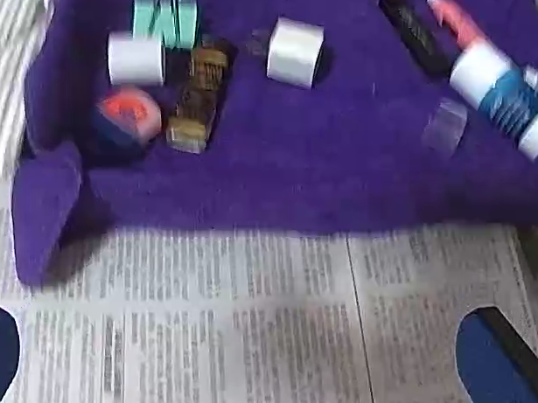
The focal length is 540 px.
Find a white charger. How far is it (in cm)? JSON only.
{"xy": [296, 47], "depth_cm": 30.8}
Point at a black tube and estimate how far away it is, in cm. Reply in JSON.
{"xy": [409, 28], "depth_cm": 34.7}
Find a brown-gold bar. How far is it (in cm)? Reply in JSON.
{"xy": [201, 94], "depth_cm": 30.2}
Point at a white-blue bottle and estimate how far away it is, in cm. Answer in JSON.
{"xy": [505, 97], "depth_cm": 29.0}
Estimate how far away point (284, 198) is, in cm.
24.6
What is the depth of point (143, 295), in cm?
24.8
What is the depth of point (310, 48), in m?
0.31
